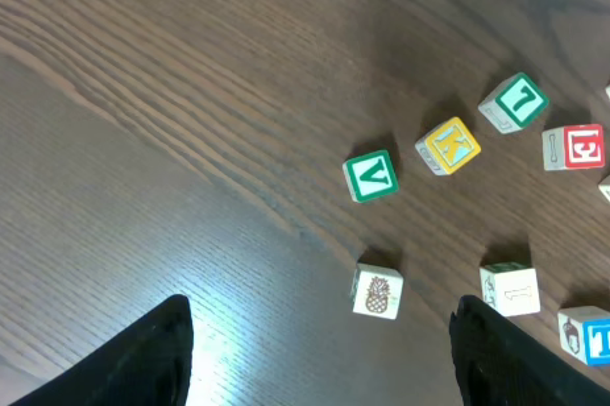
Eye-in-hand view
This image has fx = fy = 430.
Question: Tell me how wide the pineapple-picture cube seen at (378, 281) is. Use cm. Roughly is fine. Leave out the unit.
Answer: 3

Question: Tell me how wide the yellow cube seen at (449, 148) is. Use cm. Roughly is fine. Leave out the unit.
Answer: 4

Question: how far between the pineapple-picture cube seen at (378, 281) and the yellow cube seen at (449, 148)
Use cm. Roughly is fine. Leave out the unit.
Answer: 10

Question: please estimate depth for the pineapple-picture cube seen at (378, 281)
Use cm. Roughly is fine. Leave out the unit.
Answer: 29

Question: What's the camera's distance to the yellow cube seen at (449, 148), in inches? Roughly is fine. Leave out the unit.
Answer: 12

